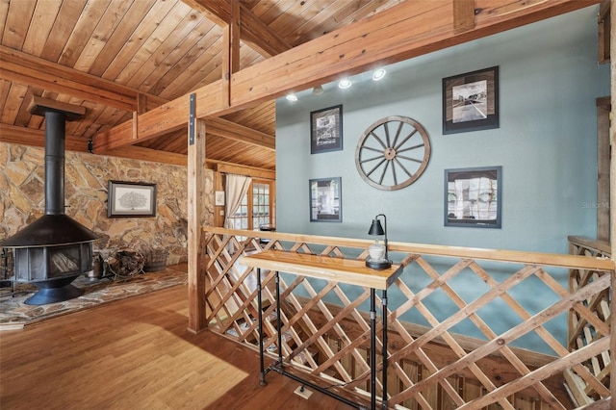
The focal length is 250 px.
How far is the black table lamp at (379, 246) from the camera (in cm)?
135.4
